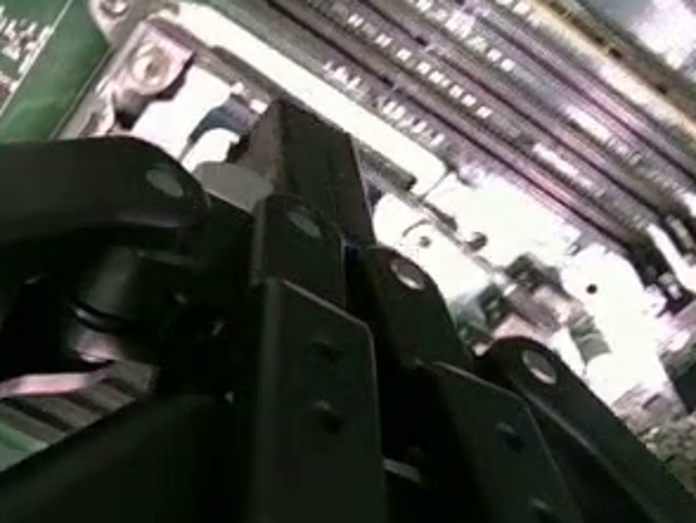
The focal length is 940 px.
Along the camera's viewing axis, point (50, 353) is 10.6 cm out.
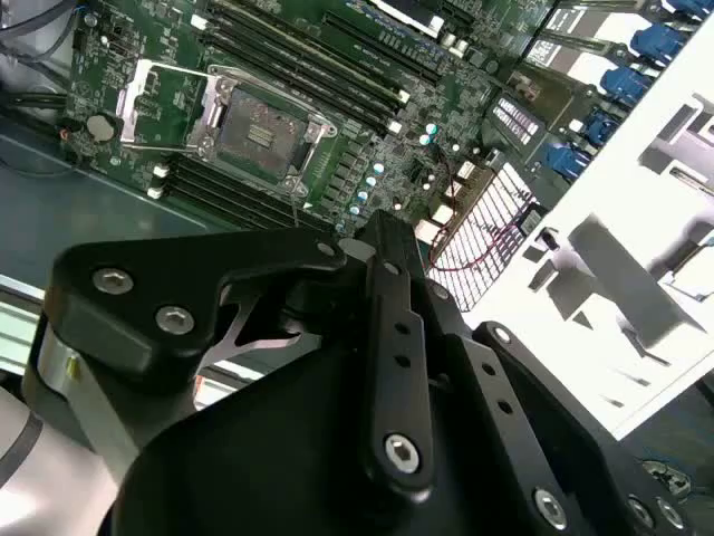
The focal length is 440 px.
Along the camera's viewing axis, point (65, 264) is 7.4 cm out.
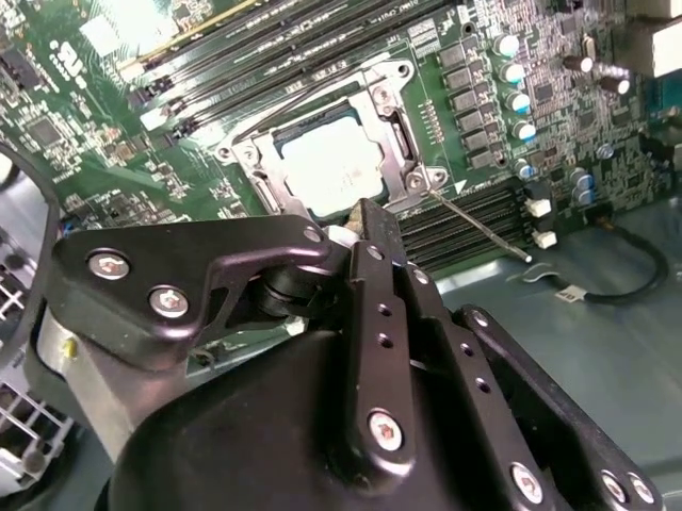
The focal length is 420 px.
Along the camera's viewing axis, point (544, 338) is 19.9 cm out.
